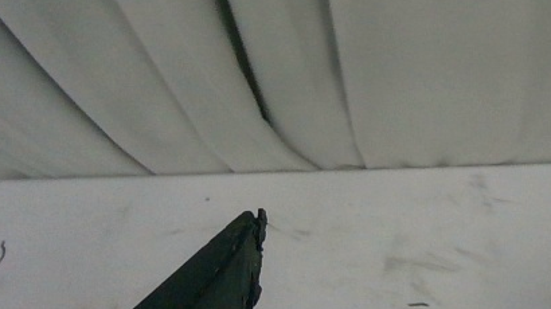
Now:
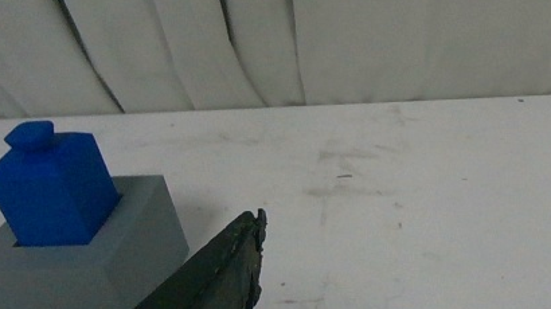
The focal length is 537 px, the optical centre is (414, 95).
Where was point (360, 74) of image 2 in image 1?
[434, 141]
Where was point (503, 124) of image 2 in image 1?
out of view
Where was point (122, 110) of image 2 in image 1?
[152, 173]
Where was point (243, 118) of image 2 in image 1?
[290, 188]
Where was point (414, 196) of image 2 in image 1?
out of view
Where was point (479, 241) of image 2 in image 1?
out of view
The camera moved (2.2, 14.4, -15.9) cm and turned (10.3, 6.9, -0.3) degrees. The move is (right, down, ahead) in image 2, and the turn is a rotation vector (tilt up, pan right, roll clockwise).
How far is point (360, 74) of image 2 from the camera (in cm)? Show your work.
In image 1: (434, 141)
Lens distortion: small
Without the rotation = (434, 141) rotated by (-10.3, -6.9, 0.3) degrees = (368, 241)
Parallax in y = 241 − 74 = 167 px
Pixels from centre = 241 − 95 = 146 px
Depth = (focal length × move down − pixels from centre × move ahead) ÷ parallax = (537 × 14.4 − 146 × (-15.9)) ÷ 167 = (7732.8 − (-2321.4)) ÷ 167 = 10054.2 ÷ 167 = 60.2 cm
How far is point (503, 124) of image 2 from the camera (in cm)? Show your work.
In image 1: out of view, so can't triangulate
Depth by eye ≈ 59.1 cm
